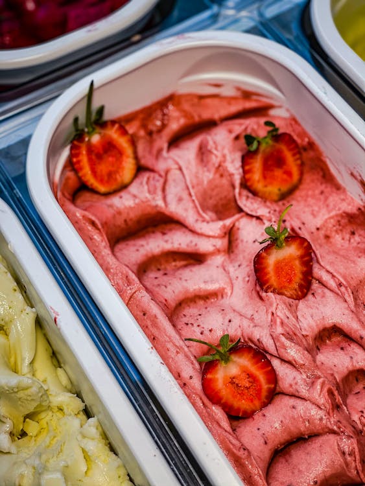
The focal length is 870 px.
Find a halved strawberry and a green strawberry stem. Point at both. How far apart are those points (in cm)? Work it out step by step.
Halved strawberry: at (102, 152), depth: about 39.5 cm
Green strawberry stem: at (89, 116), depth: about 39.1 cm
Difference across the image: about 1.7 cm
Depth difference = 39.5 - 39.1 = 0.4 cm
Distance = sqrt(difference across the image^2 + depth difference^2) = sqrt(1.7^2 + 0.4^2) = 1.7 cm
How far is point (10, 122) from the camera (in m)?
0.412
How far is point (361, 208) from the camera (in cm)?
39.0
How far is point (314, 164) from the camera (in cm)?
40.3
